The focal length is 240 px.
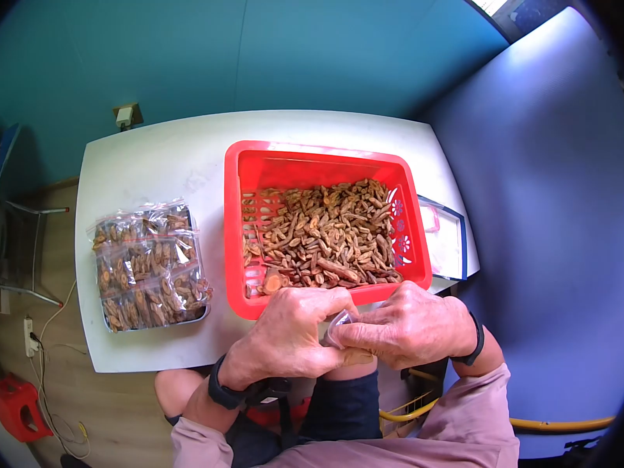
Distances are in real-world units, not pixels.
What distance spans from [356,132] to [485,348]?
51.3 centimetres

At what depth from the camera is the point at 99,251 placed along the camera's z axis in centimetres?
25.9

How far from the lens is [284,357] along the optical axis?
18.3cm

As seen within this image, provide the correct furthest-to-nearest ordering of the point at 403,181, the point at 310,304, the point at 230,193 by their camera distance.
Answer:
the point at 403,181 > the point at 230,193 > the point at 310,304

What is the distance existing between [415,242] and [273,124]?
36.0 cm

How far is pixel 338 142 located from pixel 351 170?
160mm

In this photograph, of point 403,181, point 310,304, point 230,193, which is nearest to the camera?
point 310,304

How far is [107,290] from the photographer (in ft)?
0.822

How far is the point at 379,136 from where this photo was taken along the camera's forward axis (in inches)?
21.83

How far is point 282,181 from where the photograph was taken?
38.8 cm

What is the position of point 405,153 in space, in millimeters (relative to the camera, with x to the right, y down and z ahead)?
(243, -206, 558)

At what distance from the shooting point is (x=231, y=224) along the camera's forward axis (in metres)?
0.266

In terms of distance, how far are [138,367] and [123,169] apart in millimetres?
377

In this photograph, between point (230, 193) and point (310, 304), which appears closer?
point (310, 304)

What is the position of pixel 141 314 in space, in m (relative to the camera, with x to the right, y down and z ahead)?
(-0.231, 0.111, 0.252)

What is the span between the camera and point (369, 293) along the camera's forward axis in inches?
11.68

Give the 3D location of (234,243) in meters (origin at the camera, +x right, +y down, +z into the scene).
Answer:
(-0.087, 0.010, 0.261)

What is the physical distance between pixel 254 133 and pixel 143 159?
0.765 ft

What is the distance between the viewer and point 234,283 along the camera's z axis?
0.816 feet

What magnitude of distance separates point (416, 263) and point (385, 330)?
208 mm

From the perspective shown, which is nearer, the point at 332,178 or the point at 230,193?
the point at 230,193

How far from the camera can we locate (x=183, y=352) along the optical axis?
1.039ft
